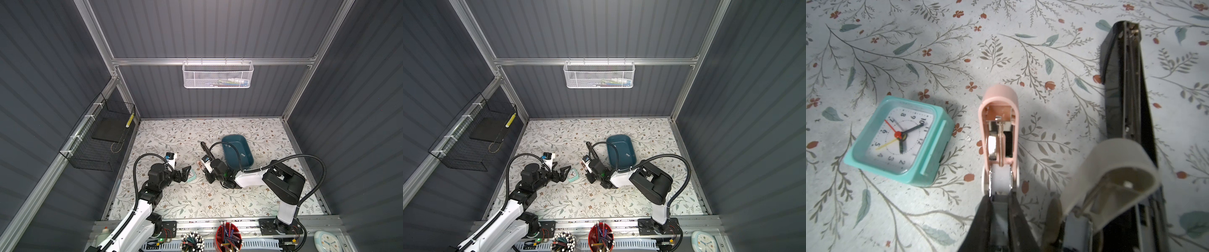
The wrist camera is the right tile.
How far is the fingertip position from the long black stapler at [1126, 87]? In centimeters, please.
13.7cm
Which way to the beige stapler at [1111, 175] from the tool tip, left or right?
right
